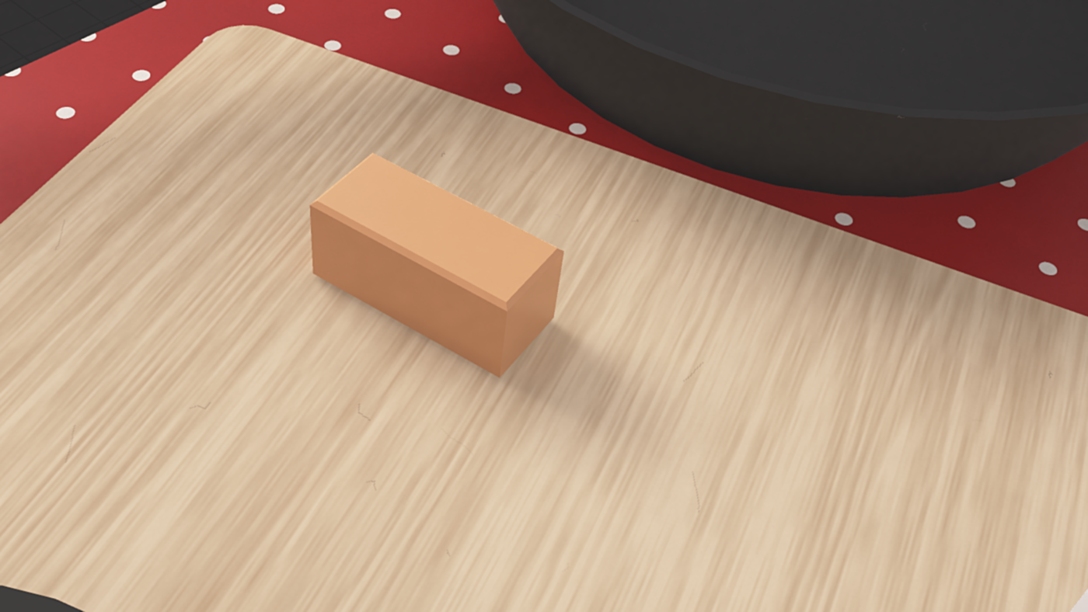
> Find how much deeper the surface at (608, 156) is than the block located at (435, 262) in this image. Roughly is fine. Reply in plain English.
By about 65mm.
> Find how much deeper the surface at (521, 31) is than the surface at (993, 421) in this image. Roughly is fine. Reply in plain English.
By about 60mm.
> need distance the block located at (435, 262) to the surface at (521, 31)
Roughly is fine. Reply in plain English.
About 101mm apart.
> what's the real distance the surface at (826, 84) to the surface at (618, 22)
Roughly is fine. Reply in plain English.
Roughly 61mm.
